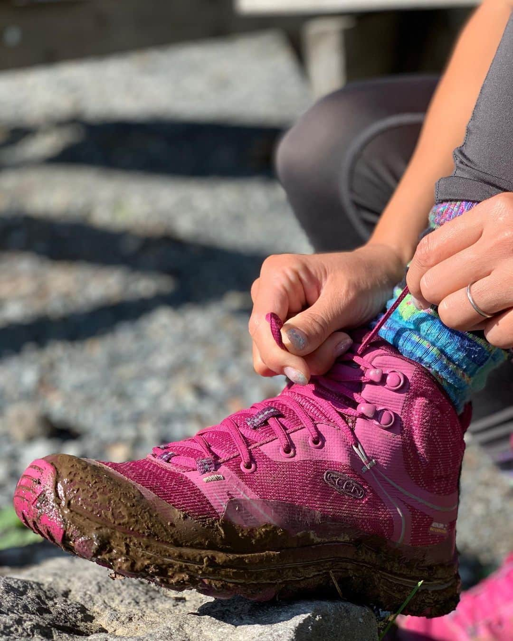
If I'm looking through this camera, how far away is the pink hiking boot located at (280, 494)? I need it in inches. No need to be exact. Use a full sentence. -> The distance between the lens and the pink hiking boot located at (280, 494) is 26 inches.
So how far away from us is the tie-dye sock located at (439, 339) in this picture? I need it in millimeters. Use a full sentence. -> The depth of the tie-dye sock located at (439, 339) is 683 millimeters.
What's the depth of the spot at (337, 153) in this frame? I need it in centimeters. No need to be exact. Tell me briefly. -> The spot at (337, 153) is at a depth of 91 centimeters.
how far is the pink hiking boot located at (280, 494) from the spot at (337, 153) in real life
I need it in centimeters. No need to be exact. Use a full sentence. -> The real-world distance between the spot at (337, 153) and the pink hiking boot located at (280, 494) is approximately 35 centimeters.
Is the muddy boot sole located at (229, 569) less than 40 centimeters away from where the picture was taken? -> no
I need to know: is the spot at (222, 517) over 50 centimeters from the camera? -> yes
